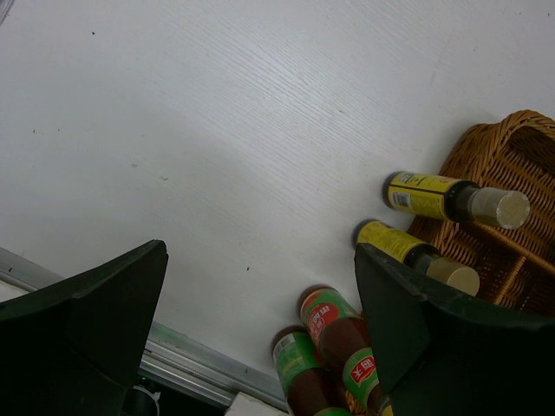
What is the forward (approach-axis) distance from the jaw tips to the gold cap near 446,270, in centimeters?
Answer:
~4.0 centimeters.
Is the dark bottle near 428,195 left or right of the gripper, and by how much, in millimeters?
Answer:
Right: 145 millimeters.
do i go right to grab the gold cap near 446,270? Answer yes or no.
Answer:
Yes.
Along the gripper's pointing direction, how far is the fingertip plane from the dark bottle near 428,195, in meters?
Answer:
~0.122 meters.
